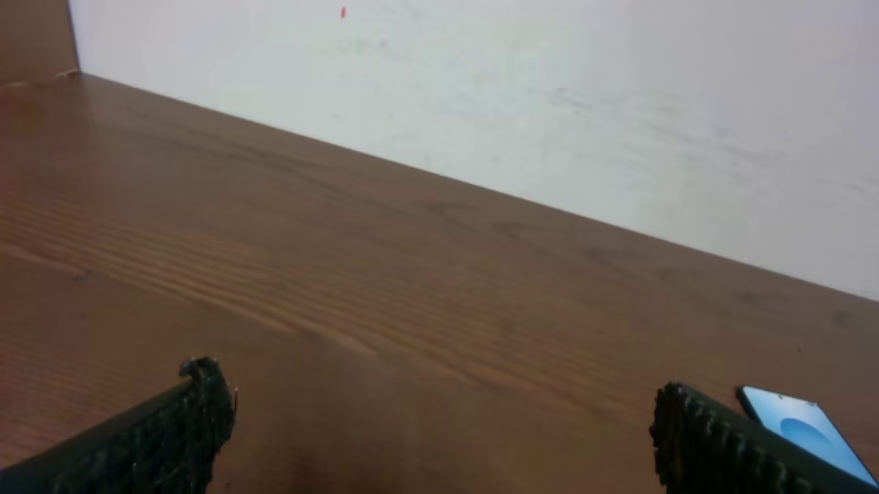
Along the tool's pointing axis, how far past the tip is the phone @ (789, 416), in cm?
19.4 centimeters.
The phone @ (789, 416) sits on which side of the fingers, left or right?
Right, as far as I can tell.
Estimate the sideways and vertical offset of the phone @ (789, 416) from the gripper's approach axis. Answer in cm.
Shift 28.4 centimeters to the right and 21.1 centimeters down.
